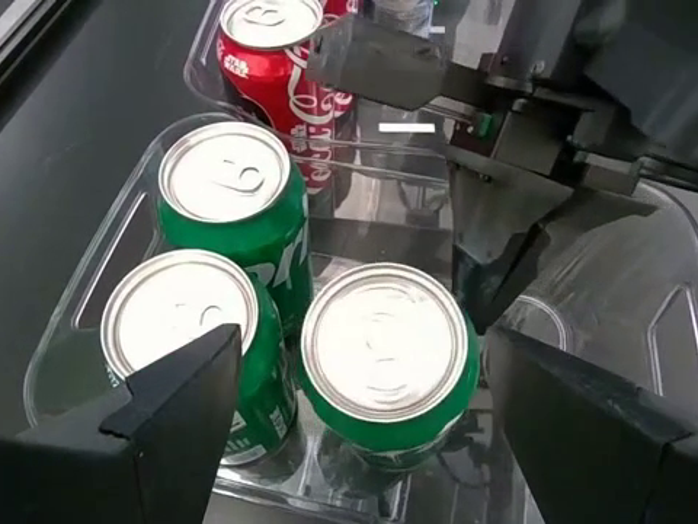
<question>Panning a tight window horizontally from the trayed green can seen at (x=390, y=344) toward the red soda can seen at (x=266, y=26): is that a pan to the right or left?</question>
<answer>left</answer>
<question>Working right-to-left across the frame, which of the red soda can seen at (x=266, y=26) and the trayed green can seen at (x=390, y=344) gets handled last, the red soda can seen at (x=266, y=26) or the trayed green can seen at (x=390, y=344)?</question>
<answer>the red soda can</answer>
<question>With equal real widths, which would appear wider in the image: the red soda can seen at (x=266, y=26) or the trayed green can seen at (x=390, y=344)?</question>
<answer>the trayed green can</answer>
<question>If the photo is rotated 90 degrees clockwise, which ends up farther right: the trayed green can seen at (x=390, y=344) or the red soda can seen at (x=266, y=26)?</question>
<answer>the red soda can</answer>
